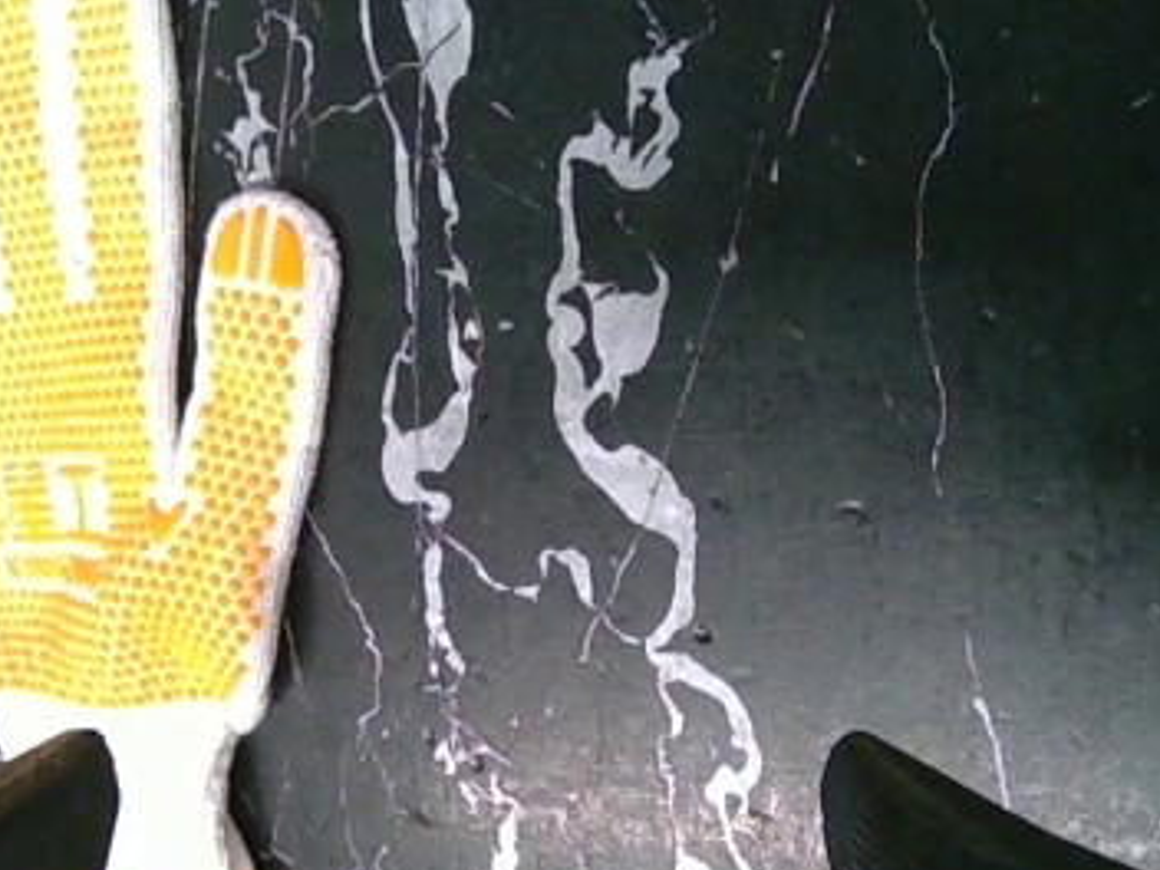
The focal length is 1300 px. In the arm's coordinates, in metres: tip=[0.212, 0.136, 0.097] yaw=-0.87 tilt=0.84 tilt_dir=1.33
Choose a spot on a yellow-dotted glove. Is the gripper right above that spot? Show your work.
Yellow-dotted glove: at (103, 542)
Where the gripper would land: (748, 616)
Gap right in the picture: about -0.143 m
Gap up in the picture: about 0.000 m
Picture right, in the arm's axes = (cos(yaw), sin(yaw)) = (cos(-0.87), sin(-0.87)) = (0.645, -0.764)
Picture up, in the arm's axes = (-sin(yaw), cos(yaw)) = (0.764, 0.645)
Move = gap right * picture right + gap up * picture up = -0.143 * (0.645, -0.764) + 0.000 * (0.764, 0.645) = (-0.092, 0.109) m
New position = tip + move = (0.212, 0.136) + (-0.092, 0.109) = (0.120, 0.245) m
Length of the move = sqrt((-0.092)^2 + 0.109^2) = 0.143 m
Lined up (within 0.02 m)? 0.143 >= 0.02, so no
